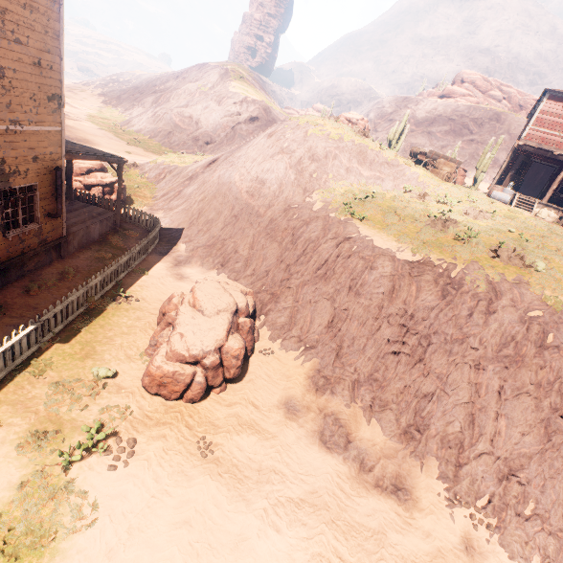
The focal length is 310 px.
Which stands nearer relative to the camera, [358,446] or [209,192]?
[358,446]

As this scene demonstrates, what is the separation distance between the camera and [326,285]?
12143 millimetres

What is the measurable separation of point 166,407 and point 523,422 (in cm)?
980

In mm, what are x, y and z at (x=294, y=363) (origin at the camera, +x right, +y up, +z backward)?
(476, -2968, -11091)

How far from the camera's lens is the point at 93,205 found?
17.6m

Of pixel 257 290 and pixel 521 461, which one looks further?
pixel 257 290

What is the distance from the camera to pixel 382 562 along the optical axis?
6.46m

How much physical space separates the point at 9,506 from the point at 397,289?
11.0 meters

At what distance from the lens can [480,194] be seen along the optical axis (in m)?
17.9

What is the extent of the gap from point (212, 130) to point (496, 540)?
45.3 meters

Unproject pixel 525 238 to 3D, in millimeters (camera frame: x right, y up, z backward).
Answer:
(10746, 1879, -13178)

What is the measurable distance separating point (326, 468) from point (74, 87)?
81.7m

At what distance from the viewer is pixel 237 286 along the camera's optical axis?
12.1m

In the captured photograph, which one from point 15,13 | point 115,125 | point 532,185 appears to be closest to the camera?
point 15,13

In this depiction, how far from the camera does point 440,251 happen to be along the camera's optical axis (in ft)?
38.4

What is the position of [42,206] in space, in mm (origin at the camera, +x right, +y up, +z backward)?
(-8303, 2616, -10943)

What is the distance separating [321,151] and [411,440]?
15.1 metres

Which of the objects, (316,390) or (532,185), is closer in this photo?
(316,390)

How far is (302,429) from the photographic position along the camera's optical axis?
885 cm

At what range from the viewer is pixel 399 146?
2888 cm

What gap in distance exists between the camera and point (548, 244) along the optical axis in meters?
13.3

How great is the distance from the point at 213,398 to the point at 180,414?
1.04 m

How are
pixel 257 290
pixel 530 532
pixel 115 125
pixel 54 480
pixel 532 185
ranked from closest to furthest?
pixel 54 480 → pixel 530 532 → pixel 257 290 → pixel 532 185 → pixel 115 125
